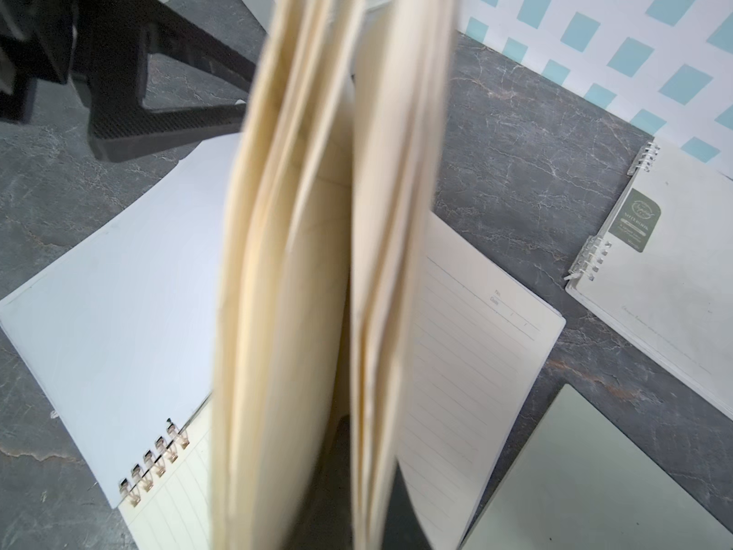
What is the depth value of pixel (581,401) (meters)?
0.235 m

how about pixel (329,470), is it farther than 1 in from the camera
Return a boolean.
true

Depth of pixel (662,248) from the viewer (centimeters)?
28.0 cm

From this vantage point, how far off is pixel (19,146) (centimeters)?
29.6 cm

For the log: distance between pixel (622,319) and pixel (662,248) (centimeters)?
8.5 cm

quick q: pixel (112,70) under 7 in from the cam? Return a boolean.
true

